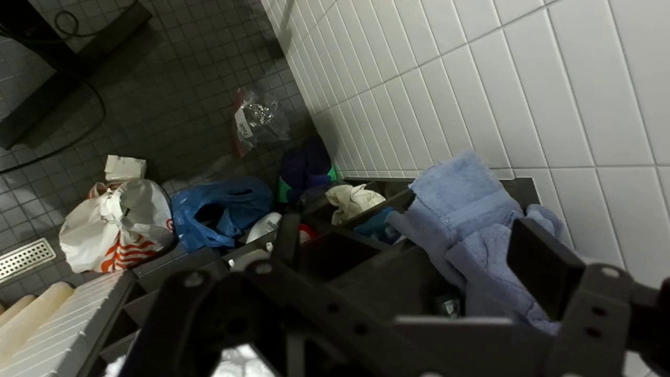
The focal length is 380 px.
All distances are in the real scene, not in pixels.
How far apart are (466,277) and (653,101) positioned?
0.30 meters

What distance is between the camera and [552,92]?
0.54m

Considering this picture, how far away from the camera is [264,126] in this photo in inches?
52.93

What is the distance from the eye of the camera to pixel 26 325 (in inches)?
34.39

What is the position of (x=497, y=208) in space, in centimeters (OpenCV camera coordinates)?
(25.0, 3.0, 59.3)

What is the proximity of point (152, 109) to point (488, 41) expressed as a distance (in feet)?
3.59

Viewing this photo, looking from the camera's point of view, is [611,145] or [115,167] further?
[115,167]

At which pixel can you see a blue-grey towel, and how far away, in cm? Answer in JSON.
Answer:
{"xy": [470, 225], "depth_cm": 58.0}

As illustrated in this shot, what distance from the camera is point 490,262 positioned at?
51.2 centimetres

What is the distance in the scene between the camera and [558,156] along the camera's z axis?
0.58 m

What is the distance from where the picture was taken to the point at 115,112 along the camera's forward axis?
49.14 inches

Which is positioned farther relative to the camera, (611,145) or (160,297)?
(611,145)

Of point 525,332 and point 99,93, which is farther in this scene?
point 99,93

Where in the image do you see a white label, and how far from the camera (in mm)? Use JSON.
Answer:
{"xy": [244, 123], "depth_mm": 1315}

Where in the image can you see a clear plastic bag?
(267, 118)

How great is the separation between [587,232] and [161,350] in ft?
2.18

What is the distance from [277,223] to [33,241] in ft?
2.44

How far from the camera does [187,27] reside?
51.98 inches

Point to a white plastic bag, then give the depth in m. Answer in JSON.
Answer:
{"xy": [121, 225], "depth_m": 0.976}

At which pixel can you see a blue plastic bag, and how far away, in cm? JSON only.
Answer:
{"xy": [238, 209], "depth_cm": 121.7}

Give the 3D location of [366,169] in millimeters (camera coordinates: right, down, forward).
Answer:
(100, -62, 1227)

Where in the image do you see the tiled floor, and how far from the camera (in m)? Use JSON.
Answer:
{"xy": [193, 94], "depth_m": 1.332}

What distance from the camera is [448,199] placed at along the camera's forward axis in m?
0.60
